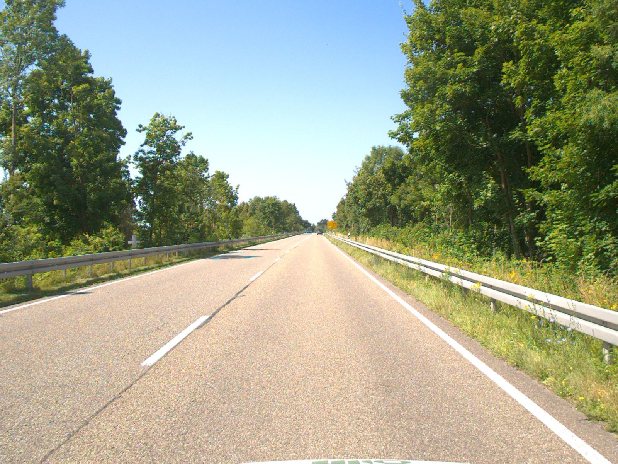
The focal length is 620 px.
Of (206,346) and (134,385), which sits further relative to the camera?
(206,346)

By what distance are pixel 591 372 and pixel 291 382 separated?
9.64 feet

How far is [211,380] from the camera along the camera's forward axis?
6416mm

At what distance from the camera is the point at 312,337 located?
896 cm

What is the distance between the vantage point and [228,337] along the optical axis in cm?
885

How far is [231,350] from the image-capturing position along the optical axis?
797 centimetres

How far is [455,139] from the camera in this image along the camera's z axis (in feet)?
84.3

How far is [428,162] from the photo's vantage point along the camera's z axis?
90.6 feet

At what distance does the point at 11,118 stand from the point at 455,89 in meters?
28.6

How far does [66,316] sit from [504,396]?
26.8 feet

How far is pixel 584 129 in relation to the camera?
58.2 feet

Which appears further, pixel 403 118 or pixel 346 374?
pixel 403 118

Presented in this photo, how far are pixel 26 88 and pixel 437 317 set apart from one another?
28.9 m

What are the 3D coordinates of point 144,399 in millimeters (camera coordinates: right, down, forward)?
(-1480, 1433, 5666)

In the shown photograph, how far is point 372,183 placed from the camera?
65.0m

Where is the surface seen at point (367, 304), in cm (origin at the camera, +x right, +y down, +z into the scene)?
(120, 142, 1281)

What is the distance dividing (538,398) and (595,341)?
160cm

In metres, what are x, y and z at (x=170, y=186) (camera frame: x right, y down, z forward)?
(-11.53, -3.57, 52.23)

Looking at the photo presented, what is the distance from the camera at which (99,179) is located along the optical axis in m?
46.3

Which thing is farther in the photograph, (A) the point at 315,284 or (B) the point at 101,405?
(A) the point at 315,284

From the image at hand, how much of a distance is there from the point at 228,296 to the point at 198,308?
2.13 m

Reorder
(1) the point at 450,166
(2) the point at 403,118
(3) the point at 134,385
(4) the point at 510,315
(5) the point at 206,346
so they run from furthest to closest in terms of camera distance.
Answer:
(2) the point at 403,118 > (1) the point at 450,166 > (4) the point at 510,315 > (5) the point at 206,346 > (3) the point at 134,385

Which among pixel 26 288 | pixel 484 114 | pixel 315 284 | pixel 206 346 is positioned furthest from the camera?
pixel 484 114
